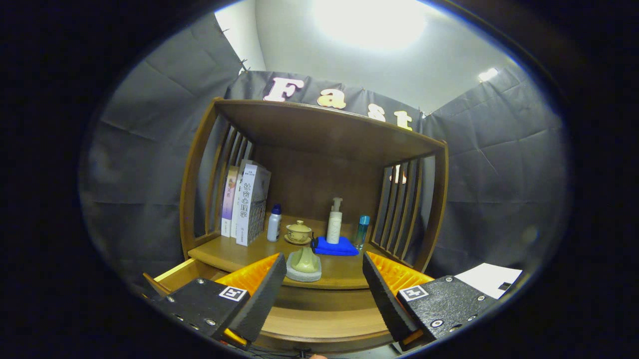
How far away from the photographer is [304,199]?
0.598 m

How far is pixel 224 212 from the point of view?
0.399 m

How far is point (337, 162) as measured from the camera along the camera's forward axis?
61.8cm

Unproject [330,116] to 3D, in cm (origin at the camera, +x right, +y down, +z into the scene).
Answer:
(1.2, -15.8, 29.9)

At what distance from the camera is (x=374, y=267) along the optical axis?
112 mm

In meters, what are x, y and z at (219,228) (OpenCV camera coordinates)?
(-0.302, 0.140, 0.389)

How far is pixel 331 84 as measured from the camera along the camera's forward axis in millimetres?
1204

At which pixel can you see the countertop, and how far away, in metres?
(344, 276), 0.311 metres

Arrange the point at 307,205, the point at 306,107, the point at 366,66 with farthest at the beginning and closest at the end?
the point at 366,66 → the point at 307,205 → the point at 306,107

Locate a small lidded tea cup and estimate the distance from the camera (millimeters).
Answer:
(298, 232), 468 millimeters

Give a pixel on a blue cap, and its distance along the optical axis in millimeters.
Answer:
(276, 209), 469 millimeters

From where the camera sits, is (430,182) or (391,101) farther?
(391,101)

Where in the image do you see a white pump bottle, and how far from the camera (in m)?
(334, 222), 0.522 m

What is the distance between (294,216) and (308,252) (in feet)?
0.936

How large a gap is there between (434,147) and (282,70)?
153.4cm

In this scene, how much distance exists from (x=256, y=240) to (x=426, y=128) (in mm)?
1612

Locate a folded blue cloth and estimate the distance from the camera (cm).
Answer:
(335, 247), 45.6 cm

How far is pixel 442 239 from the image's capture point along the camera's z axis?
2.704 ft

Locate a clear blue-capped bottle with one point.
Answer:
(362,232)

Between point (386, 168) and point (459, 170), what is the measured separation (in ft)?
2.311

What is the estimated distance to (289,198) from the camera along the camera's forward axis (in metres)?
0.591

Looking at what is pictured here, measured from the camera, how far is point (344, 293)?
278 mm

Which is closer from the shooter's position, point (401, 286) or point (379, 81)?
point (401, 286)
